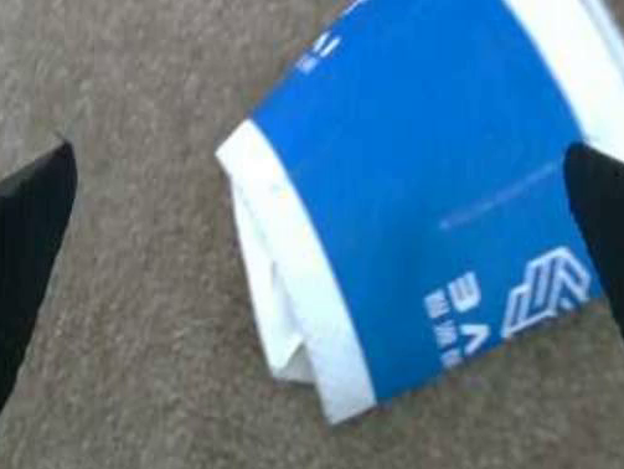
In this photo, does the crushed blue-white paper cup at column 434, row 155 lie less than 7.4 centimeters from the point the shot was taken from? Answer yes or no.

no

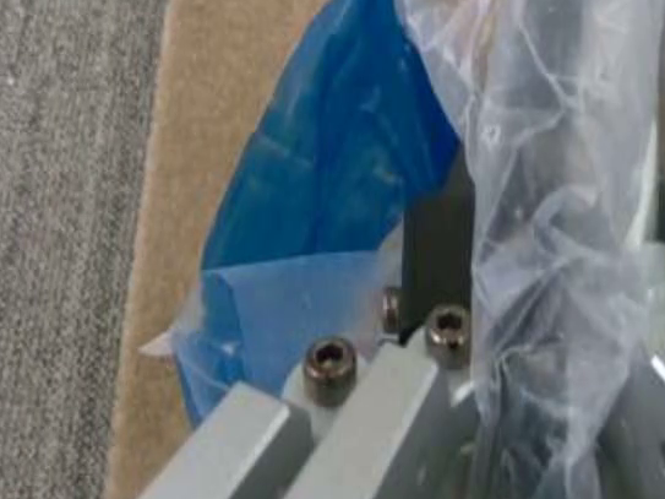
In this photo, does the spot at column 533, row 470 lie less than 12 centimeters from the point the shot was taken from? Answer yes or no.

yes

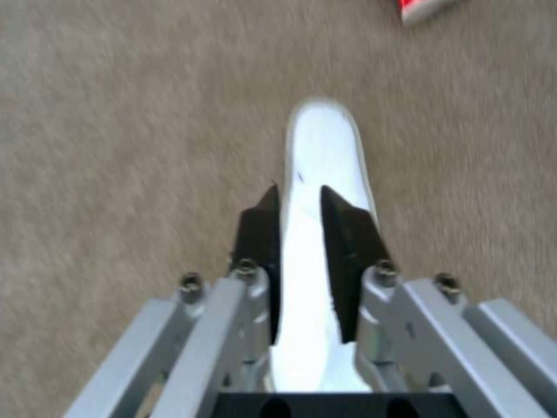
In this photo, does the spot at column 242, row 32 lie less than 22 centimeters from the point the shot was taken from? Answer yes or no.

no

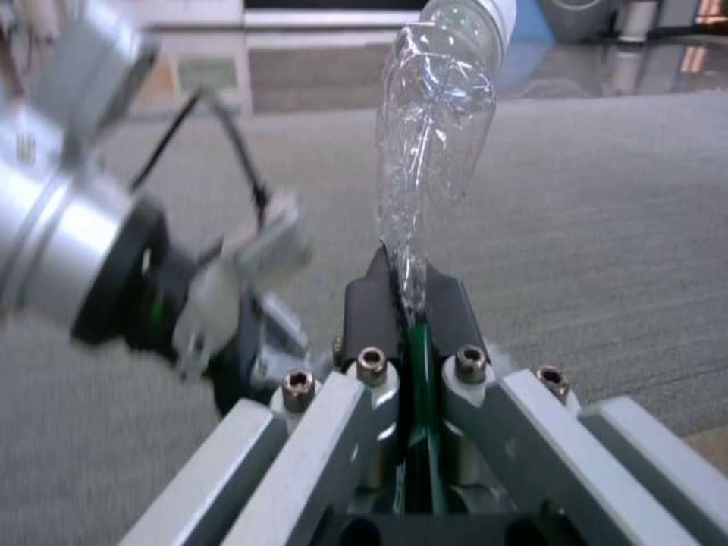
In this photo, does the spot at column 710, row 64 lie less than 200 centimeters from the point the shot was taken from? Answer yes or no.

no

